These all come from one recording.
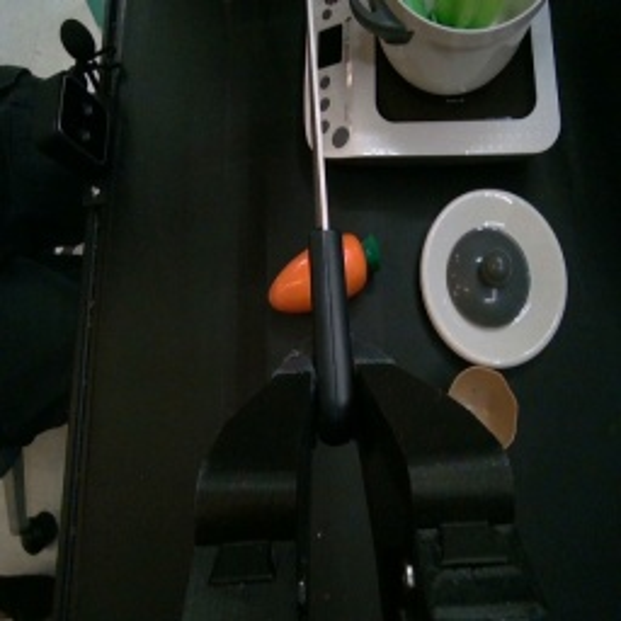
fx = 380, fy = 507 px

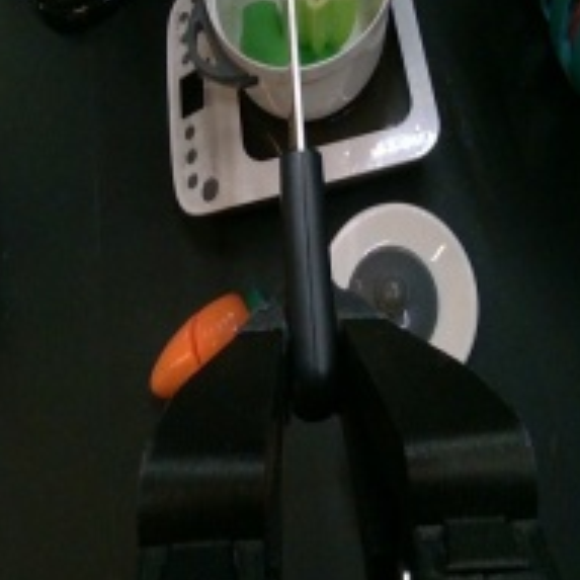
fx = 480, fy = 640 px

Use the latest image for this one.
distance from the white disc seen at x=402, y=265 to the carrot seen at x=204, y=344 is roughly 15.6 cm
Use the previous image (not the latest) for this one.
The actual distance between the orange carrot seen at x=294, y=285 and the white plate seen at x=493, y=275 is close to 16.3 cm.
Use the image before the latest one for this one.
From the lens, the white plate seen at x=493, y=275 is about 30.8 cm away.
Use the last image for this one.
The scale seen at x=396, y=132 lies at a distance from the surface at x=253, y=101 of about 12.0 cm.
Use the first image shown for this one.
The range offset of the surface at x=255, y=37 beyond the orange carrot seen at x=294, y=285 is 11.3 cm.
